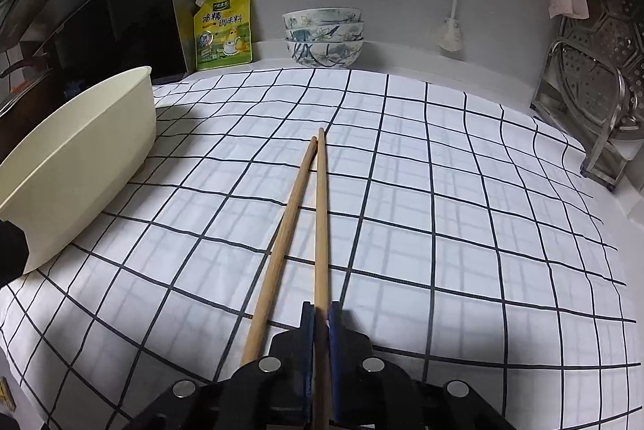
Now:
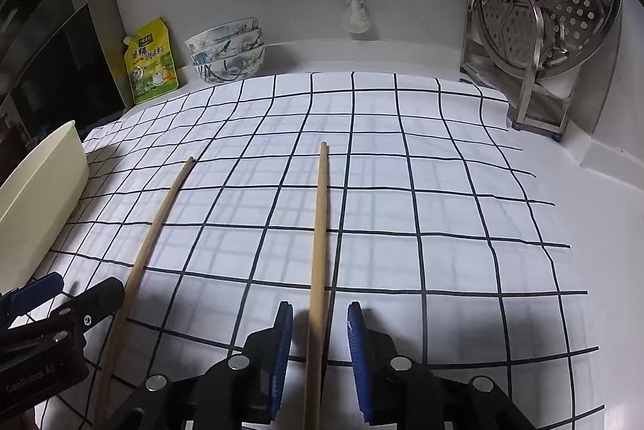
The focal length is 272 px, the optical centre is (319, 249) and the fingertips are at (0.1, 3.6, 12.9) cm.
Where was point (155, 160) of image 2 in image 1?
[256, 130]
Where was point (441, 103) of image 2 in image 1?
[534, 141]
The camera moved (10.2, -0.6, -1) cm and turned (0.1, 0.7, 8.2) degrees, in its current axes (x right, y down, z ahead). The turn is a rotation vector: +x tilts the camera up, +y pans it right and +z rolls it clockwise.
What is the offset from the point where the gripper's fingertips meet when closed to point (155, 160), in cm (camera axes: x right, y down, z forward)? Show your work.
Match in image 1: (256, 130)
Lens distortion: too large to triangulate
Depth by eye ≈ 24.7 cm
Right of the camera ≈ -18.0 cm
Down from the camera ≈ -9.8 cm
From the fingertips = (right, down, depth) − fingertips = (-18.0, -9.8, 24.7) − (0.1, 3.6, 12.9) = (-18.1, -13.4, 11.8) cm
Between the fingers? no
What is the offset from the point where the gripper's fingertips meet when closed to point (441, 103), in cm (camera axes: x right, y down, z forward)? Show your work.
Match in image 1: (534, 141)
Lens distortion: too large to triangulate
Depth by eye ≈ 23.9 cm
Right of the camera ≈ 13.1 cm
Down from the camera ≈ -15.7 cm
From the fingertips = (right, down, depth) − fingertips = (13.1, -15.7, 23.9) − (0.1, 3.6, 12.9) = (13.0, -19.3, 11.0) cm
Between the fingers? no
